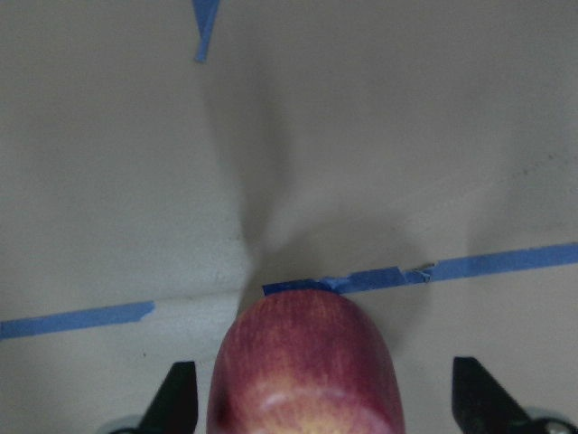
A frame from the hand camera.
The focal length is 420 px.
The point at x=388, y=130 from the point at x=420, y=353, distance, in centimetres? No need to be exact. around 10 cm
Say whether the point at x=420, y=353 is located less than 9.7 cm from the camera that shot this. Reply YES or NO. NO
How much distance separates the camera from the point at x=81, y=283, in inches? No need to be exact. around 7 in
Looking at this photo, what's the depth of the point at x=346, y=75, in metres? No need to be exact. around 0.15 m
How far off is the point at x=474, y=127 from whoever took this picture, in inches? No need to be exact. around 6 in
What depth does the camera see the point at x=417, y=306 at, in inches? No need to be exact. around 7 in
